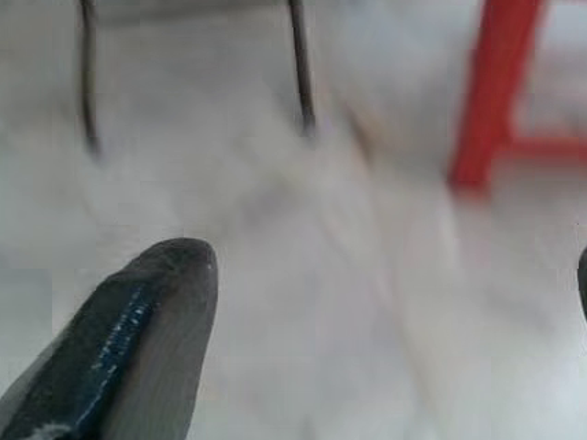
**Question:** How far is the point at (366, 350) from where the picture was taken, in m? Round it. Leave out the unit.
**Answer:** 0.83

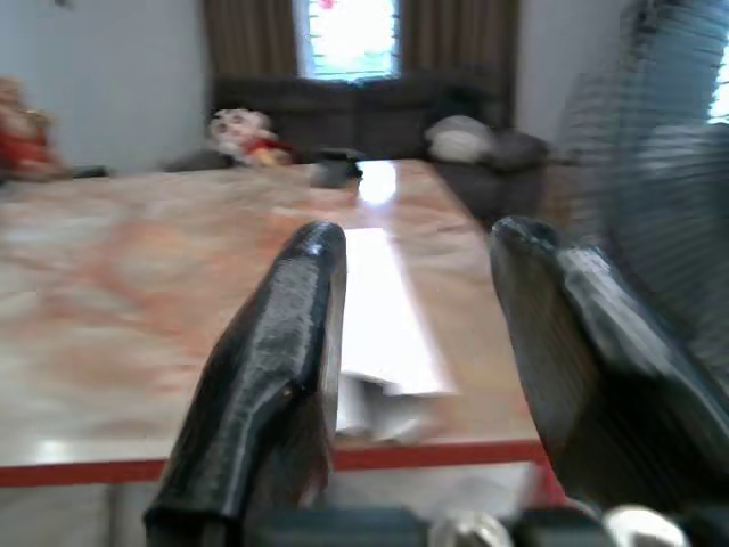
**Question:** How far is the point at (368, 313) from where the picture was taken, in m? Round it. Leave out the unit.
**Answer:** 0.34

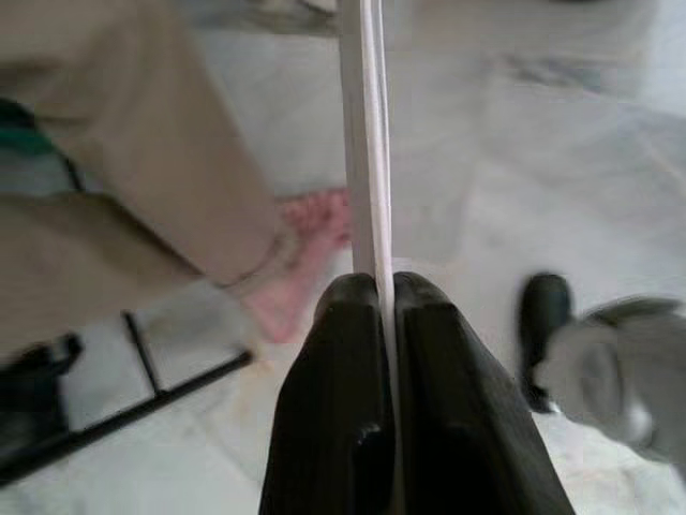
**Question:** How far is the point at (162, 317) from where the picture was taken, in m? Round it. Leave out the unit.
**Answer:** 0.78

